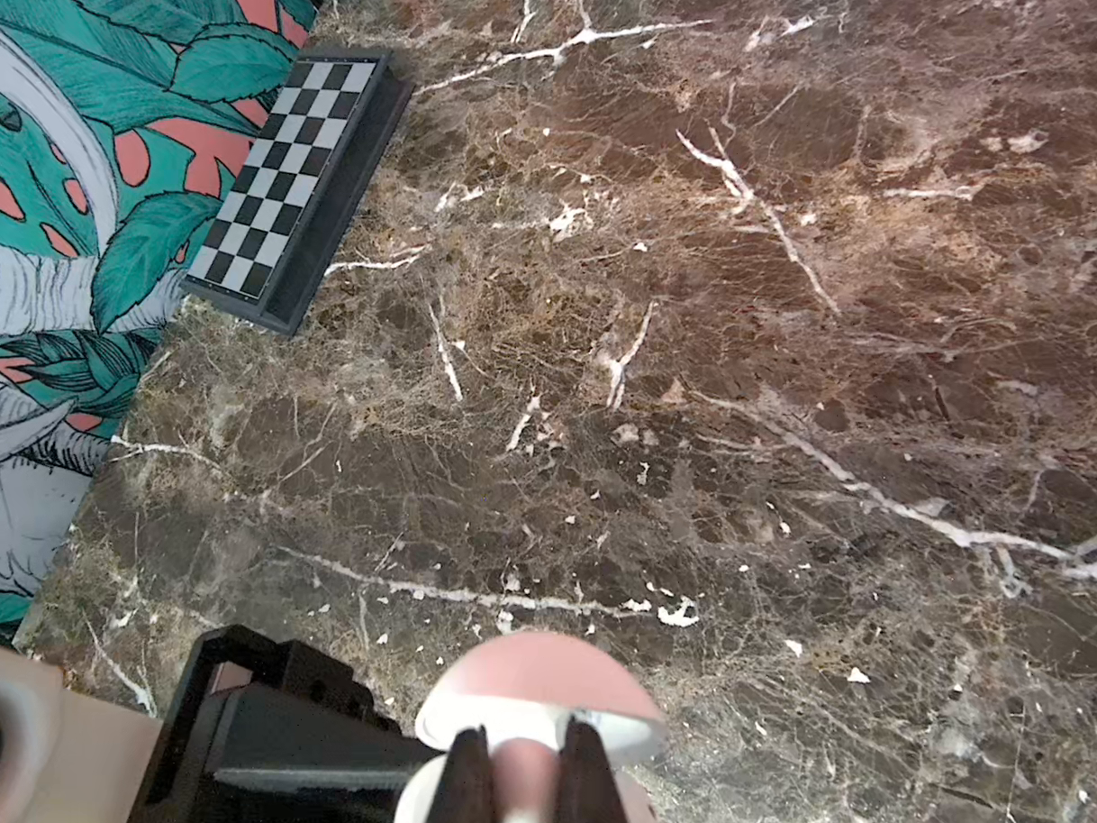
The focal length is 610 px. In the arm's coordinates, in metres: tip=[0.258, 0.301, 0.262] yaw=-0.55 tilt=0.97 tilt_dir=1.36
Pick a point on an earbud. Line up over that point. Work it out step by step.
Earbud: at (525, 818)
Going straight down, the gripper lands at: (517, 758)
Error right in the picture ≈ 0.002 m
Error up in the picture ≈ -0.008 m
Picture right, in the arm's axes = (cos(yaw), sin(yaw)) = (cos(-0.55), sin(-0.55)) = (0.853, -0.523)
Picture up, in the arm's axes = (-sin(yaw), cos(yaw)) = (0.523, 0.853)
Move = error right · picture right + error up · picture up = 0.002 · (0.853, -0.523) + (-0.008) · (0.523, 0.853) = (-0.002, -0.008) m
Goal = tip + move = (0.258, 0.301) + (-0.002, -0.008) = (0.256, 0.293) m
Distance to move = √((-0.002)² + (-0.008)²) = 0.008 m
Lined up already (within 0.02 m)? 0.008 < 0.02, so yes
